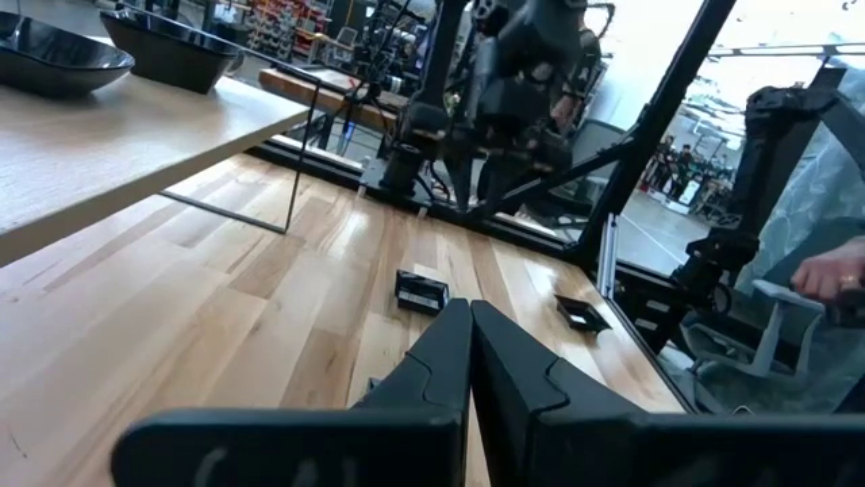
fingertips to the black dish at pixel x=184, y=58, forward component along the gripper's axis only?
Looks like 266 millimeters.
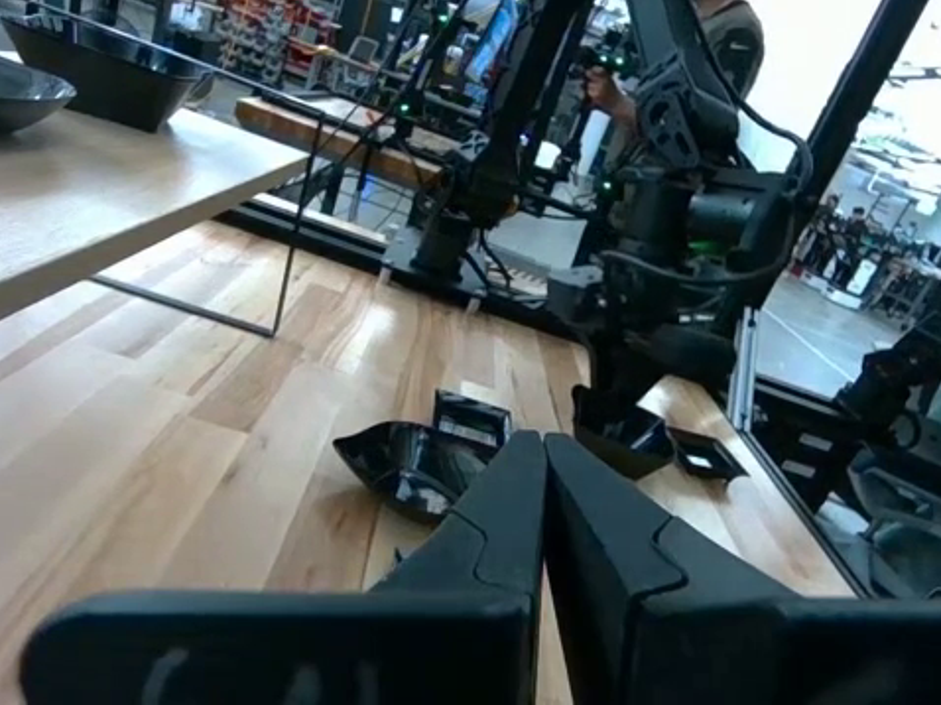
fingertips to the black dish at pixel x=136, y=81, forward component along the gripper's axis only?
Looks like 268 millimeters.
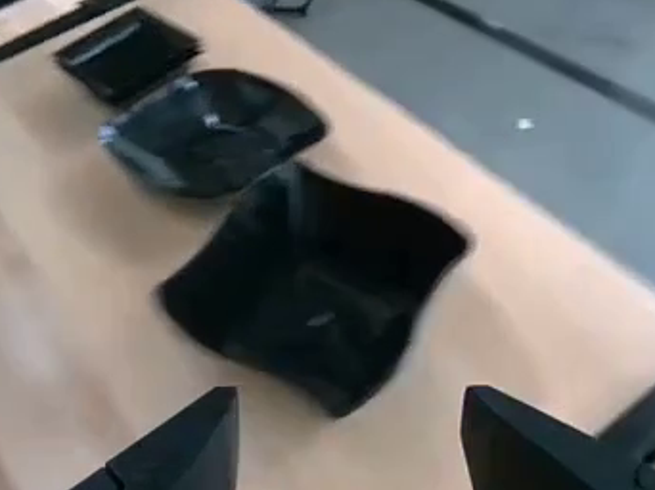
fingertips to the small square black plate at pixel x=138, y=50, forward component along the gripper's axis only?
Looks like 284 millimeters.
